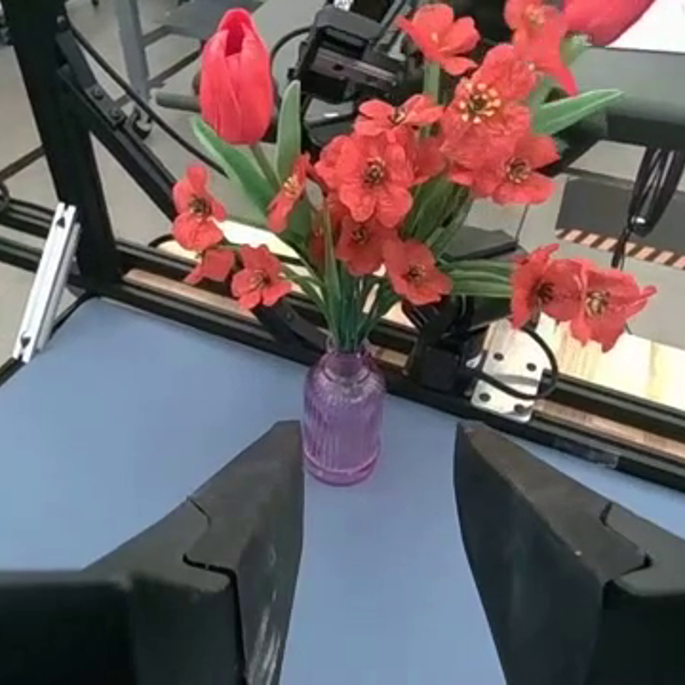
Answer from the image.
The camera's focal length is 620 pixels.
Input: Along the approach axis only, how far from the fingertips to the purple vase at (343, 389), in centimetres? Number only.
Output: 29.3
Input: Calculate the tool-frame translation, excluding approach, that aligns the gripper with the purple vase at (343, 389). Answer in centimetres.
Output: right by 0.2, down by 12.2
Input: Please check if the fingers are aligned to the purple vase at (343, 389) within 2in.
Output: No.
